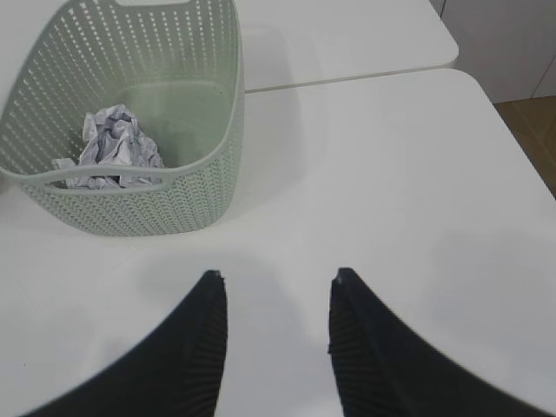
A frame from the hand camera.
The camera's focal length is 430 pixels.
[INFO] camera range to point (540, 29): 1096 mm.
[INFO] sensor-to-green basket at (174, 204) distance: 275 mm.
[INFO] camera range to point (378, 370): 72 mm.
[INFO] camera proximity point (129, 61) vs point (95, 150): Point (95, 150).
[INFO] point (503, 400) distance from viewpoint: 62 mm.
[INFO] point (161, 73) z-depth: 422 mm.
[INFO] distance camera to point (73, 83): 366 mm.
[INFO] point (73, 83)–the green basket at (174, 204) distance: 173 mm.
